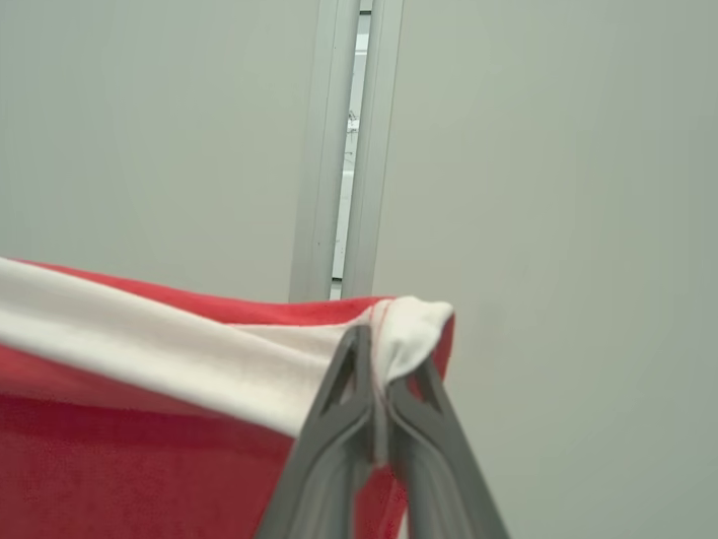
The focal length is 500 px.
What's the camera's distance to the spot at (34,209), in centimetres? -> Roughly 52.2 cm from the viewpoint.
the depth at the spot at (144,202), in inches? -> I'd say 19.4 in.
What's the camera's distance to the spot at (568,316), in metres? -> Depth: 0.394 m.
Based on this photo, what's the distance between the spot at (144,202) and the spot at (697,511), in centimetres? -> Looks like 54.1 cm.
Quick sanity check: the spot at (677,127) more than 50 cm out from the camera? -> no
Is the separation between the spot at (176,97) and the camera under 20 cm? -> no
